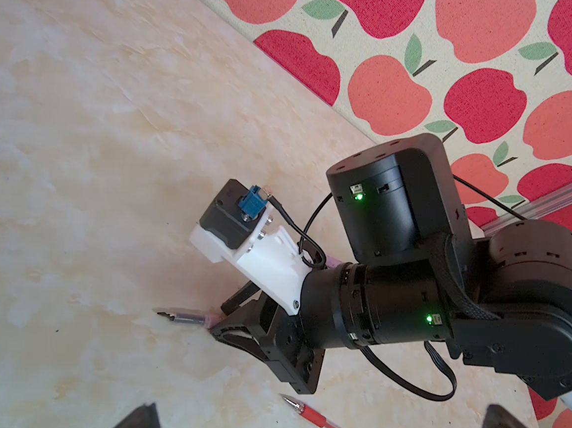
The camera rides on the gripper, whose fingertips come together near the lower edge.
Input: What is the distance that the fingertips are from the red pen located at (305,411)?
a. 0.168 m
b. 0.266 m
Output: b
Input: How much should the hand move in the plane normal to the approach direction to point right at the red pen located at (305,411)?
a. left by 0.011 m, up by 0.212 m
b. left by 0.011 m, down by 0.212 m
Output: b
